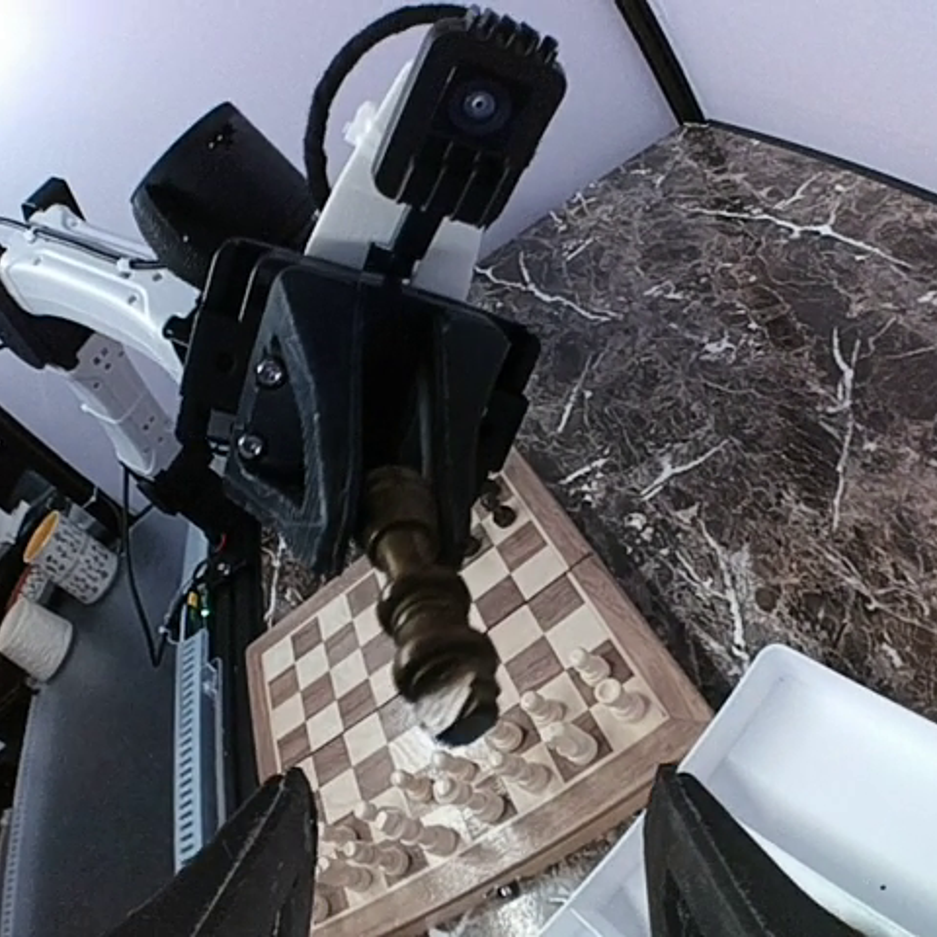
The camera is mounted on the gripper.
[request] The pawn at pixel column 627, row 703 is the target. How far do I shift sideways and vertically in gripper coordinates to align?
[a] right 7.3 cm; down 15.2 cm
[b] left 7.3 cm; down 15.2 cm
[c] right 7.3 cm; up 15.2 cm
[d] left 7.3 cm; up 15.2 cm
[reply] [a] right 7.3 cm; down 15.2 cm
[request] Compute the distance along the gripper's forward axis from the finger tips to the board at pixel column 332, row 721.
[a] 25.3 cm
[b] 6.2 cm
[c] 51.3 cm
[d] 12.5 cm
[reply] [a] 25.3 cm
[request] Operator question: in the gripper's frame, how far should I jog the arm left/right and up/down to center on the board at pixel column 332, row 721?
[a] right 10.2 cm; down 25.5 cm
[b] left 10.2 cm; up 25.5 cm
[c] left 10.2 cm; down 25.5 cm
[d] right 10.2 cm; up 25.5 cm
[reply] [c] left 10.2 cm; down 25.5 cm
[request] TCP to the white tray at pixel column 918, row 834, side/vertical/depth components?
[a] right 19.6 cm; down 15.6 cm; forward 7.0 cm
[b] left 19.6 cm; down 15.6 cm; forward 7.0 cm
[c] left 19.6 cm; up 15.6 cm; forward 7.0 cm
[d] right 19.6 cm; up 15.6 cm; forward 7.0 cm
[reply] [a] right 19.6 cm; down 15.6 cm; forward 7.0 cm
